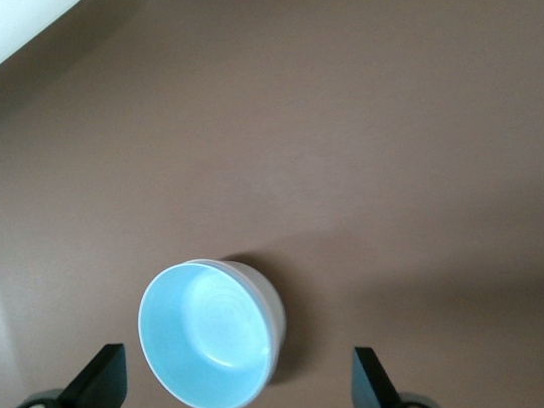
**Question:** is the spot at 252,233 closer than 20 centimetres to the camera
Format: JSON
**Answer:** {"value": false}

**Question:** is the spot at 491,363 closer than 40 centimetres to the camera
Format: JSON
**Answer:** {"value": true}

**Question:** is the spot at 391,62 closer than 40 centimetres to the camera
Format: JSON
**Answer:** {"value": true}

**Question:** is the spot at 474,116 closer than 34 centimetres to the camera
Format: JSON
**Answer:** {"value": true}

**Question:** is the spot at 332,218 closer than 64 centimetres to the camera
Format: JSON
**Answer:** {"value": true}

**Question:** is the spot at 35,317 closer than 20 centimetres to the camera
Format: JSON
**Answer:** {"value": false}

